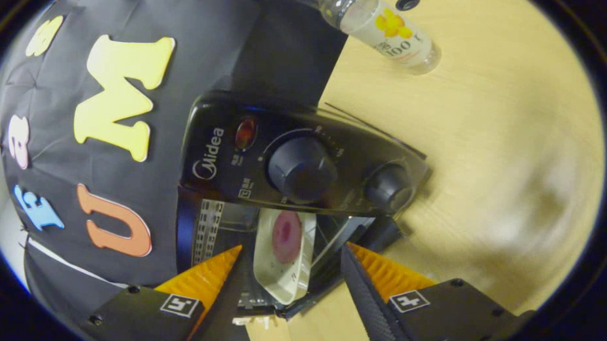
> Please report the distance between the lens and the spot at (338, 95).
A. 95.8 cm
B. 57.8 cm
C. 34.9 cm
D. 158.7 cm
C
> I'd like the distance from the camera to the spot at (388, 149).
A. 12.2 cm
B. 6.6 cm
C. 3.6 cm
A
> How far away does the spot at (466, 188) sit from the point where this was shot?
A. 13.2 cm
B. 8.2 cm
A
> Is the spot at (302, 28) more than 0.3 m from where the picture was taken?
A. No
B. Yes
B
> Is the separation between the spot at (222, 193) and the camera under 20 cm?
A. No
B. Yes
B
